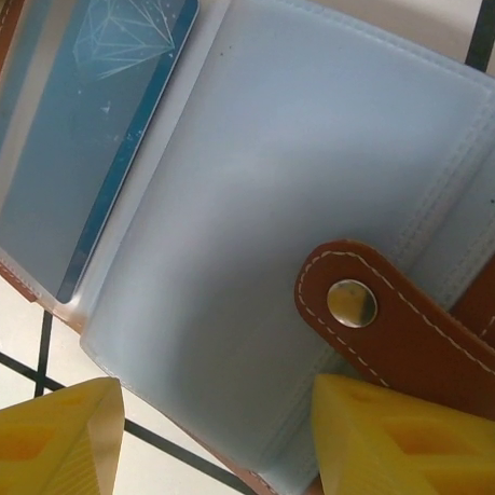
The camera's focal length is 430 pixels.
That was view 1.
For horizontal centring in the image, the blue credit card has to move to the right.
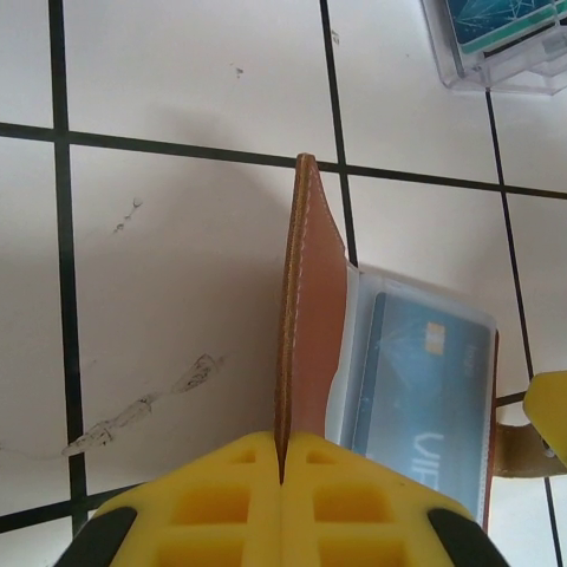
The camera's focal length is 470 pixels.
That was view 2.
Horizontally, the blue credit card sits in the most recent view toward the right.
